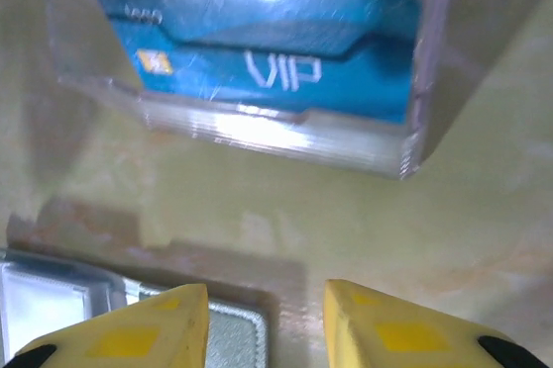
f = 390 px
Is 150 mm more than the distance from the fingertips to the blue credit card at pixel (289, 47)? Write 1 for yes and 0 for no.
1
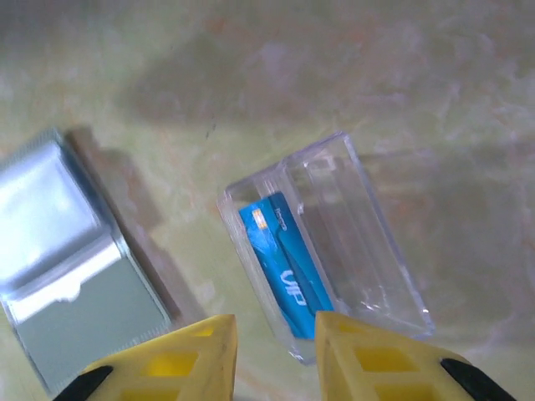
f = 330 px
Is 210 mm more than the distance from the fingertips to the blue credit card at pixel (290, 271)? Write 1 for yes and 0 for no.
1
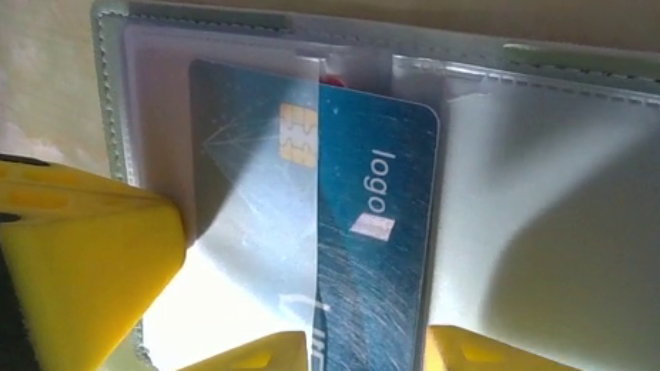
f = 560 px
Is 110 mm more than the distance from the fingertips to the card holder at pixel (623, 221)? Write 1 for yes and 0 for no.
1
